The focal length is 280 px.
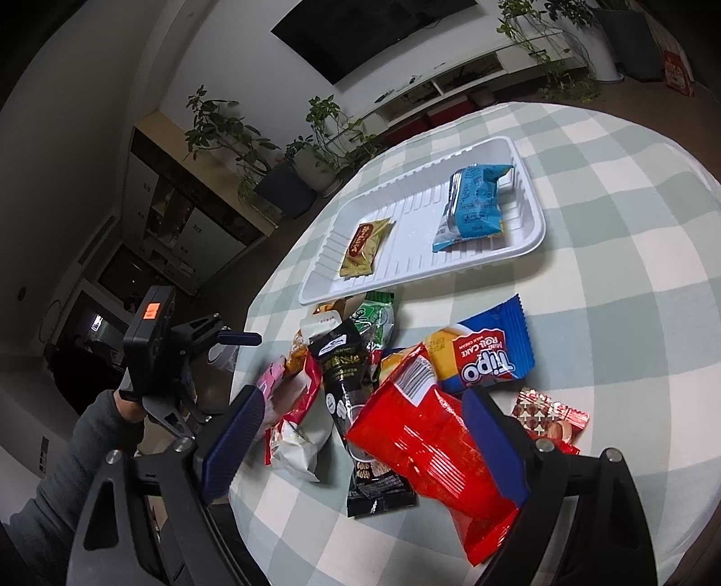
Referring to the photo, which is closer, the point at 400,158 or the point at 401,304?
the point at 401,304

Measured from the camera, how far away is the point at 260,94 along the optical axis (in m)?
1.66

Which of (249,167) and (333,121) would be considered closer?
(333,121)

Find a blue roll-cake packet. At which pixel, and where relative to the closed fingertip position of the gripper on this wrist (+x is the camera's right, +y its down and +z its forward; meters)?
(487,356), offset (0.069, -0.012, 0.012)

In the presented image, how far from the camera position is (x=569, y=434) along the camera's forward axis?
4.07 inches

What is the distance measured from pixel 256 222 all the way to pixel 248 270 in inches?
20.98

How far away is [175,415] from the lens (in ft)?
0.66

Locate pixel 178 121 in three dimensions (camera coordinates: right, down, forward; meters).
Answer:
(-1.898, -1.986, 1.872)

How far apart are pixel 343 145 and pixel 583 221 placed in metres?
2.06

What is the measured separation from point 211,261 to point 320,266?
3764mm

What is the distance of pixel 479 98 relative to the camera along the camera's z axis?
1.31 metres

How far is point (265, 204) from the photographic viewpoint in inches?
101.73

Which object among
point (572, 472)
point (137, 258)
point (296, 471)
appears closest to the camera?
point (572, 472)

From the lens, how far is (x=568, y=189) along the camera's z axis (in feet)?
0.58

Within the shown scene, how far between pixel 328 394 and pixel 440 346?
91mm

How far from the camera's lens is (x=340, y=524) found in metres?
0.16

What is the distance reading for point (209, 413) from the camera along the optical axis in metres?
0.22

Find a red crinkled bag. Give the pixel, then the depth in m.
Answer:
(432, 447), 0.120 m

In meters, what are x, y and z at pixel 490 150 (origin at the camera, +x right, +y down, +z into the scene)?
(0.145, -0.183, 0.249)
